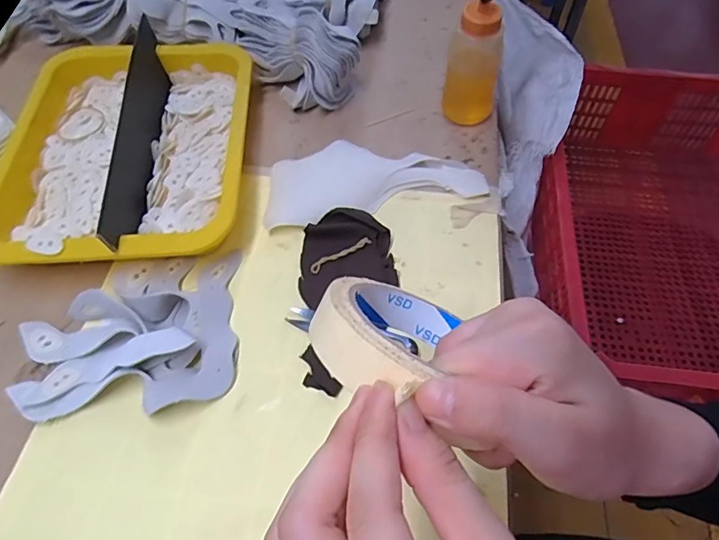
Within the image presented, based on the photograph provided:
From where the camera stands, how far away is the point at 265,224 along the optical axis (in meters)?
0.428

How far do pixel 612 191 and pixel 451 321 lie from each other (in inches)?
33.24

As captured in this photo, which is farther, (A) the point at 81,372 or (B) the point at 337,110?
(B) the point at 337,110

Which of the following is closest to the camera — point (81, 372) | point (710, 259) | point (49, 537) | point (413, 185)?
point (49, 537)

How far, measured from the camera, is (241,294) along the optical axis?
1.291ft

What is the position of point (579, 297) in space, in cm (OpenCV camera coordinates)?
(28.6, 3.6, 62.2)

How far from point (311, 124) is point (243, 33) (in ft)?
0.414

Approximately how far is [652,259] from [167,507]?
850 millimetres

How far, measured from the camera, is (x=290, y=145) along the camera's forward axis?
0.479 meters

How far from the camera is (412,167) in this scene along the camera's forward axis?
1.480ft

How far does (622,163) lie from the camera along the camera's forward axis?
0.986 m

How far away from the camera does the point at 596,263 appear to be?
2.776 feet

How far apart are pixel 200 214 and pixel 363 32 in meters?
0.295

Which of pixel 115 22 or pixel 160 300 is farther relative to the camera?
pixel 115 22

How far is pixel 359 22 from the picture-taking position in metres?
0.520

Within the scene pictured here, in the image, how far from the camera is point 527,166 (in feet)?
2.315

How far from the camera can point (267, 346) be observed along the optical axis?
369 millimetres

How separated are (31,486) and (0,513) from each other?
0.064 ft

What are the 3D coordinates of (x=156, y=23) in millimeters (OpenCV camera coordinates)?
(-218, -264, 526)

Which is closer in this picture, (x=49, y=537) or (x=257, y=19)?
(x=49, y=537)

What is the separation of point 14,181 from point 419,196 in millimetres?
343

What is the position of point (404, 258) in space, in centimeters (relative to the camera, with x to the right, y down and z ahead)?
(3.8, -1.0, 41.0)

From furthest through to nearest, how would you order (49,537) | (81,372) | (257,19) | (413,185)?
(257,19), (413,185), (81,372), (49,537)
